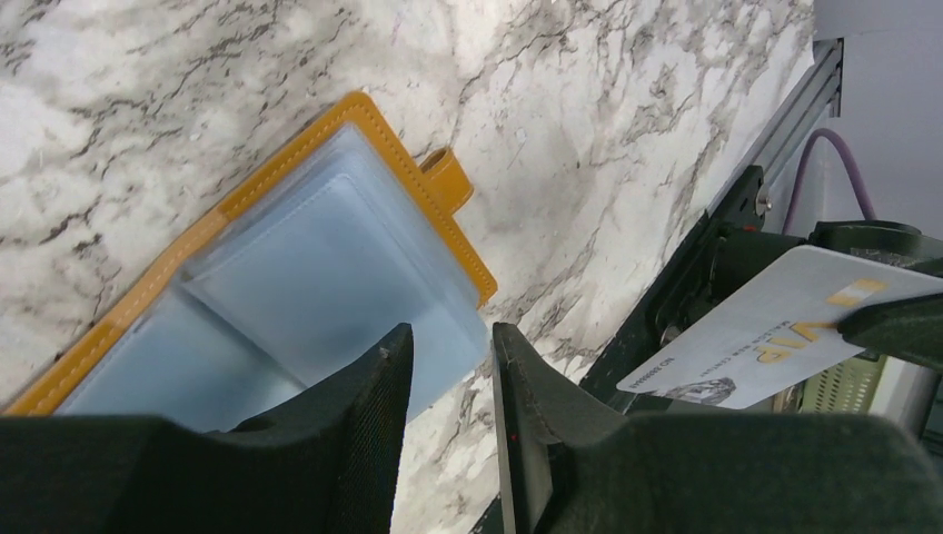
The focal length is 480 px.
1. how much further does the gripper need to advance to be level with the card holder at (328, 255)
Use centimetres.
approx. 2.1 centimetres
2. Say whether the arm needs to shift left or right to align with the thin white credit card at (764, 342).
right
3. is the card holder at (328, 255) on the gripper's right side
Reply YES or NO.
NO
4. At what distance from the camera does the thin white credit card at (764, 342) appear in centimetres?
approx. 14.1 centimetres
